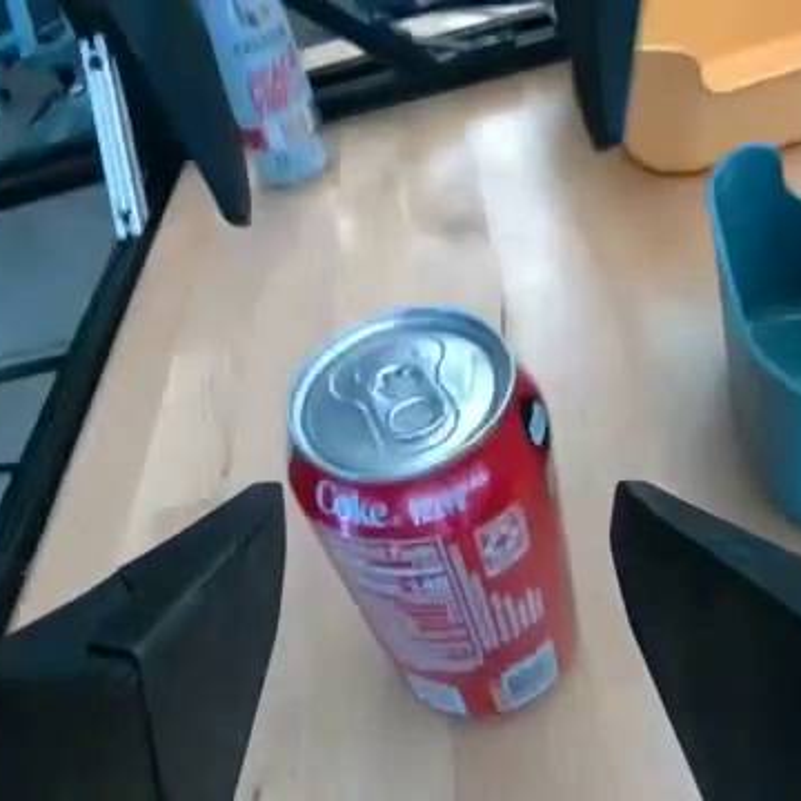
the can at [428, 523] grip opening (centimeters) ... 5.6
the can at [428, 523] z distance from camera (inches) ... 6.0
